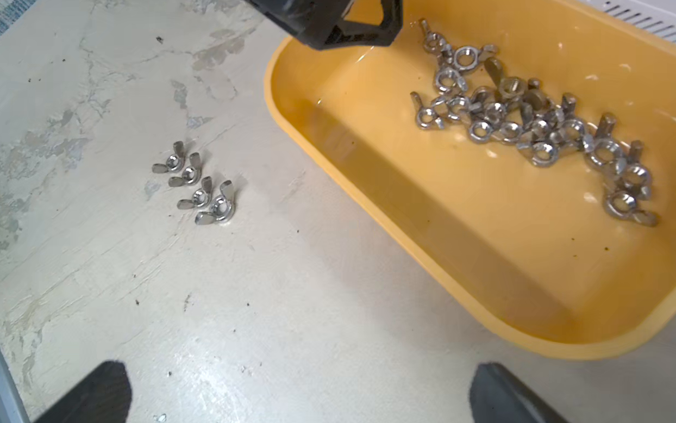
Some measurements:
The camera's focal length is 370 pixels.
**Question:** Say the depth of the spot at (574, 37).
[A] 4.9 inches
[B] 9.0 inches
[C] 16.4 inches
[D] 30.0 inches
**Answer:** B

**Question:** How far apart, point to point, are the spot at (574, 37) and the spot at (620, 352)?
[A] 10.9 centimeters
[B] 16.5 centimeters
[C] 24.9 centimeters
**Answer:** B

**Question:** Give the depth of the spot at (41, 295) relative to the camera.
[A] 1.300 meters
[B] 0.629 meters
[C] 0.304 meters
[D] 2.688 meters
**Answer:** C

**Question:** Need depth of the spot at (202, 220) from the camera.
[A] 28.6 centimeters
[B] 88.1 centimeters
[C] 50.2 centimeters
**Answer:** A

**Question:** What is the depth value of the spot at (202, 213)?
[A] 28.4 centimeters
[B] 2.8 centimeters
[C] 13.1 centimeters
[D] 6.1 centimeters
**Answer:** A

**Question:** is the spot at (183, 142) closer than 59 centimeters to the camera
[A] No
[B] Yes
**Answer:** B

